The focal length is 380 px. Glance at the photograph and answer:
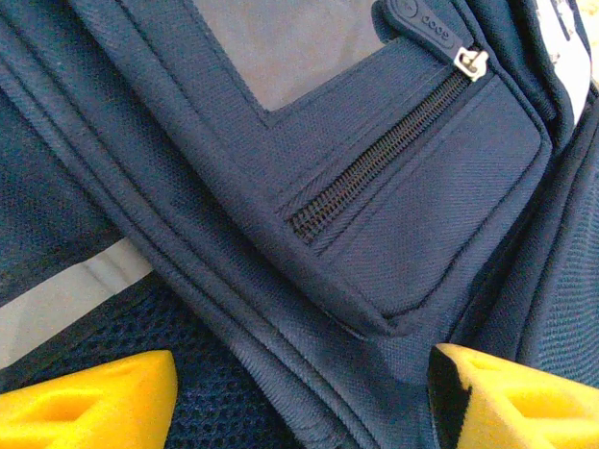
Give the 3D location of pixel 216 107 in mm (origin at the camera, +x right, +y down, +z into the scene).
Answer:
(-19, -27, 85)

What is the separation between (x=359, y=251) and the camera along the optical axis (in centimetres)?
9.9

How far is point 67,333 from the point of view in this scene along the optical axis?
0.263 feet

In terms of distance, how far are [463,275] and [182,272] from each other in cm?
8.2

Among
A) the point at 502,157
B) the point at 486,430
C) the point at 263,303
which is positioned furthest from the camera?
the point at 502,157

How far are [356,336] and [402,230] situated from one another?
33mm

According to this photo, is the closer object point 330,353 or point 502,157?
point 330,353

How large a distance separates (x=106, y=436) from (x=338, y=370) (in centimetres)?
5.0

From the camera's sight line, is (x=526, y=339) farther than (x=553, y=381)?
Yes

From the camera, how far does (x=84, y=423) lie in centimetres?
6.0

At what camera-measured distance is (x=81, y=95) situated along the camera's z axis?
0.075 metres

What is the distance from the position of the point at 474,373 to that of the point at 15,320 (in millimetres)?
92

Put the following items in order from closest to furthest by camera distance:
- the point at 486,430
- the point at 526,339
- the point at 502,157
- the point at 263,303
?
the point at 486,430
the point at 263,303
the point at 526,339
the point at 502,157

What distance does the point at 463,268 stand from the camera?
11.5cm

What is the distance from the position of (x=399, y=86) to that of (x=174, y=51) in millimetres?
71

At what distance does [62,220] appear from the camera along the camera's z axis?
8.1 cm

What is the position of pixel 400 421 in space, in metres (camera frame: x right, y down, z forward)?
(0.027, 0.052, 0.100)

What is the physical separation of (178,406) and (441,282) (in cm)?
7.8

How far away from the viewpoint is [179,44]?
0.267 ft

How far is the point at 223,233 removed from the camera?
3.30 inches

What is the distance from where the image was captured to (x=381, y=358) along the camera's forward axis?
0.329ft

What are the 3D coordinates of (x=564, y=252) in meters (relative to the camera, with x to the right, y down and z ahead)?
(0.093, 0.010, 0.132)

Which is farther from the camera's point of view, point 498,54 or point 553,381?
point 498,54
